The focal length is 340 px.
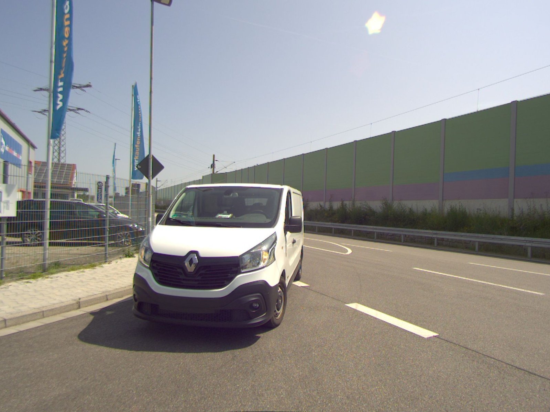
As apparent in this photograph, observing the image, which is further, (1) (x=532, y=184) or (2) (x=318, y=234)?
(2) (x=318, y=234)

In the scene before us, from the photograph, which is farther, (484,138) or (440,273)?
(484,138)

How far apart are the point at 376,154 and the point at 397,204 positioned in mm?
4117

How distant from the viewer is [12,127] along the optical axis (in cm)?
2789

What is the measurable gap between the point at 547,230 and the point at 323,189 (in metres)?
17.2

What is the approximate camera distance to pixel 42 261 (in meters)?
6.90

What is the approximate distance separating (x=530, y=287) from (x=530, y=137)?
41.0ft

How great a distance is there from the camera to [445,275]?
308 inches

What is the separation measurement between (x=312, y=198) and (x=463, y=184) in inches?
565

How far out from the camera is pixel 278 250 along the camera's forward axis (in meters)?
4.30

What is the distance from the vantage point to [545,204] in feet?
50.5

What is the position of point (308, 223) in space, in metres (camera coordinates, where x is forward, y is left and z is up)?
(27.84, -2.73, -1.37)

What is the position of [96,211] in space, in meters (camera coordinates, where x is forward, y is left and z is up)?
(7.97, 4.26, -0.12)

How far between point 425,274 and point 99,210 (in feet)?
25.8

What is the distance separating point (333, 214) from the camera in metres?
27.0

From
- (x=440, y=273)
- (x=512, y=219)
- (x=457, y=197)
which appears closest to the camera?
(x=440, y=273)

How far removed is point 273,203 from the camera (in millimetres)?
6068

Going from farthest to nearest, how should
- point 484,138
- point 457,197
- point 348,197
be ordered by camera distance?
point 348,197 > point 457,197 > point 484,138

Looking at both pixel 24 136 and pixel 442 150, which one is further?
pixel 24 136

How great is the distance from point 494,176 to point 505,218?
94.4 inches

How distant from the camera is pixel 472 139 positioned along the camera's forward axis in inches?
727

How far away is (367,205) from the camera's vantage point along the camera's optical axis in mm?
24409

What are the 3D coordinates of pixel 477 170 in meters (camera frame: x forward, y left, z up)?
(18.18, -10.71, 1.82)
